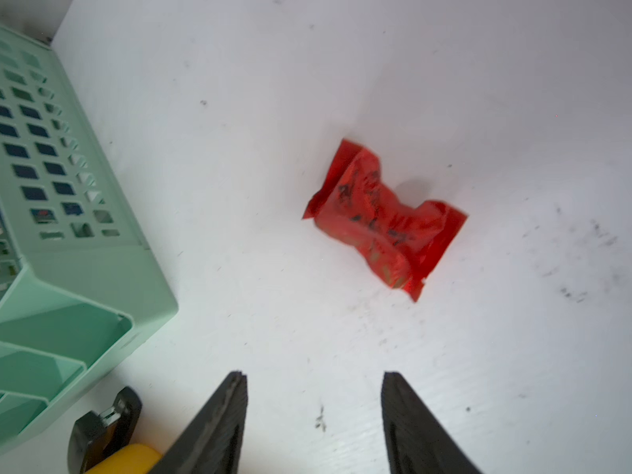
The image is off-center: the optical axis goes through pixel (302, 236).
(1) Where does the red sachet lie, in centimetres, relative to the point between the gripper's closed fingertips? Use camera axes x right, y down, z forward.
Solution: (4.9, -5.0, 4.1)
